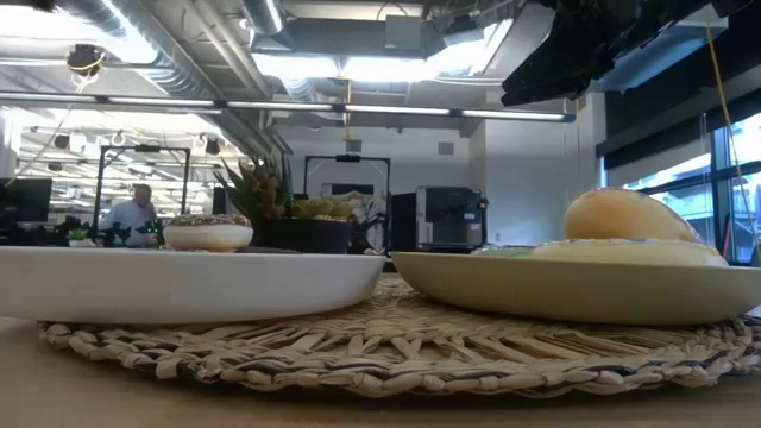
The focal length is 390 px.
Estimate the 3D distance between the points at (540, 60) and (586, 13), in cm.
4.8
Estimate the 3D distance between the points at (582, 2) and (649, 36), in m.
0.069
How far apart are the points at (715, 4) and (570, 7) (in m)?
0.126
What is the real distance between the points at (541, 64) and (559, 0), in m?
0.090
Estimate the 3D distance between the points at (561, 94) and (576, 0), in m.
0.087
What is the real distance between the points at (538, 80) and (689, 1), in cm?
13.9
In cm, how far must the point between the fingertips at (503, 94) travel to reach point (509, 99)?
2.2
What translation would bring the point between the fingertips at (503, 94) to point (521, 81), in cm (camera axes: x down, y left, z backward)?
-0.2, -0.7, 3.2
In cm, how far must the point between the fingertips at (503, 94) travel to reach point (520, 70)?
3.5
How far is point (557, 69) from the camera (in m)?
0.346
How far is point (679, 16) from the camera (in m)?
0.344
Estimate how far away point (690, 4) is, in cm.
33.8
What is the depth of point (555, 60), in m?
0.350
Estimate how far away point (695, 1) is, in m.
0.337
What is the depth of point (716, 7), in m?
0.361
